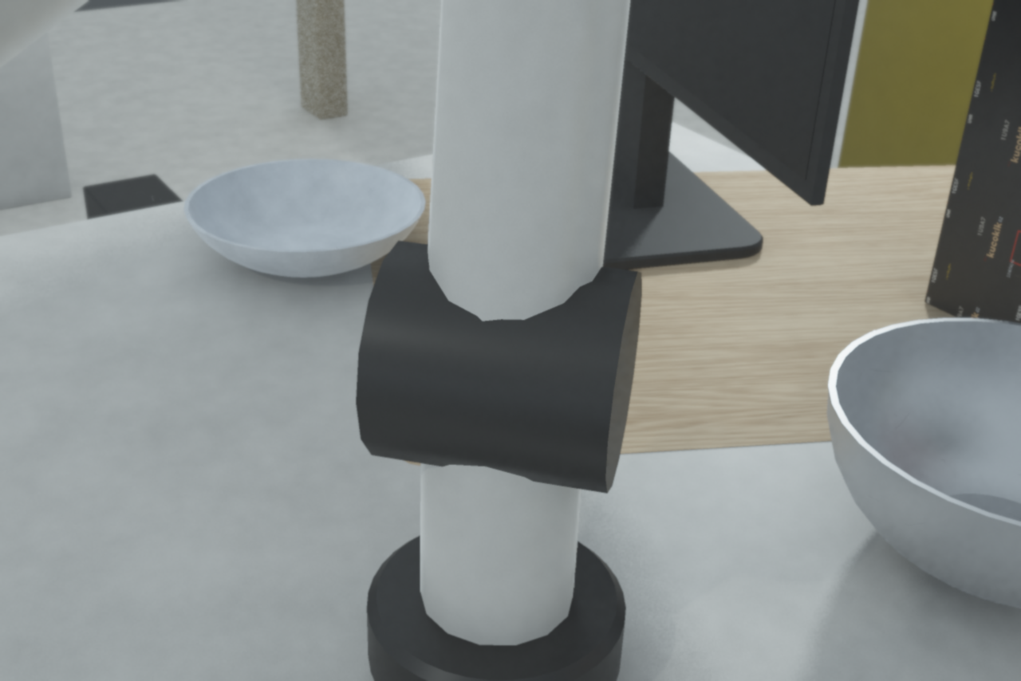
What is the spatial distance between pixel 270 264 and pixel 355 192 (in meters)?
0.143

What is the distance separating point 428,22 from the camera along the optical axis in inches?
193.80

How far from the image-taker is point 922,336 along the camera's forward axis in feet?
2.100

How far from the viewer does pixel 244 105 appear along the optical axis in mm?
3941

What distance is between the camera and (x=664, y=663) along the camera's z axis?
52.0 centimetres

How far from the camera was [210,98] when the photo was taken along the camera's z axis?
399.1 centimetres

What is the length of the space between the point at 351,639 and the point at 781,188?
61.6cm

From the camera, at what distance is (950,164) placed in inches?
110.19

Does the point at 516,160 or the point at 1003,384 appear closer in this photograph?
the point at 516,160

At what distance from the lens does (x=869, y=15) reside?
113.84 inches

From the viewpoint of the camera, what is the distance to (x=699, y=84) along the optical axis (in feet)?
2.520

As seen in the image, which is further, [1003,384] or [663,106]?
[663,106]

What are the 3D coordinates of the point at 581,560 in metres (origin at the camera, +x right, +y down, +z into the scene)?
(0.030, 0.095, 0.523)

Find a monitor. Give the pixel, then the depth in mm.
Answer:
(743,93), 712 mm

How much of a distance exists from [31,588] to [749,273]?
0.522m

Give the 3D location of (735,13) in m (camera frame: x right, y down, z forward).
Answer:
(0.132, -0.192, 0.711)

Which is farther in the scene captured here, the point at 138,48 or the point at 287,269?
the point at 138,48

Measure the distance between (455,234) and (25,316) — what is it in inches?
18.07
